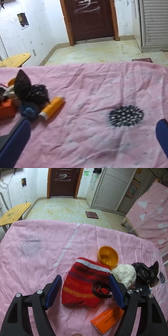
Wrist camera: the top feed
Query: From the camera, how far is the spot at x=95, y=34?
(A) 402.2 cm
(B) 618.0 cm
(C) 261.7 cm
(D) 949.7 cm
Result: (C)
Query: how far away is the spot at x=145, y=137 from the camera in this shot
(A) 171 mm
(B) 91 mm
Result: (A)
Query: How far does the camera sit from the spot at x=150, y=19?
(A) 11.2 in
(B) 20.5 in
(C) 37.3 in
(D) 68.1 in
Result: (D)
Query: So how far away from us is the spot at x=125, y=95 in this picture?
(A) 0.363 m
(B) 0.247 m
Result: (B)
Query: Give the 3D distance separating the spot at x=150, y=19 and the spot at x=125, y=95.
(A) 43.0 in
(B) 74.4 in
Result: (B)
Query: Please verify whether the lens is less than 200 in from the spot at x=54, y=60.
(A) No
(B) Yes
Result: (B)
